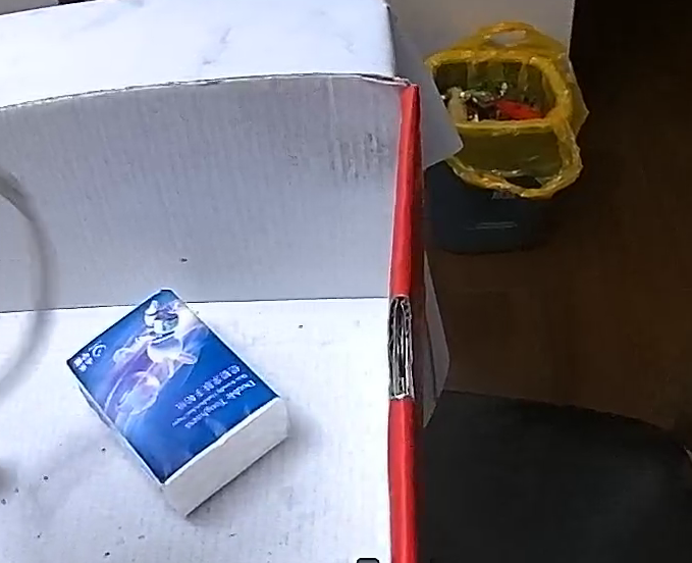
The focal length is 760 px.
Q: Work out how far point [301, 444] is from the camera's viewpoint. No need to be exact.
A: 0.28 metres.
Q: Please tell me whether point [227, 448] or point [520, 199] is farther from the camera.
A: Point [520, 199].
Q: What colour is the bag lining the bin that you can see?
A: Yellow
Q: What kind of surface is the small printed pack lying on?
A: White cardboard
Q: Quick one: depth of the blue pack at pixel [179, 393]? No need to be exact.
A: 0.26 metres.
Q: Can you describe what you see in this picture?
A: A small blue and white pack lies on white cardboard with a red edge, and a bin lined with a plastic bag stands on the dark floor beyond it.
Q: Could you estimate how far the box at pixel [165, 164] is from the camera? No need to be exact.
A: 0.27 metres.
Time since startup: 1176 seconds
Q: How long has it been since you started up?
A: It has been 1176 seconds since I started up.
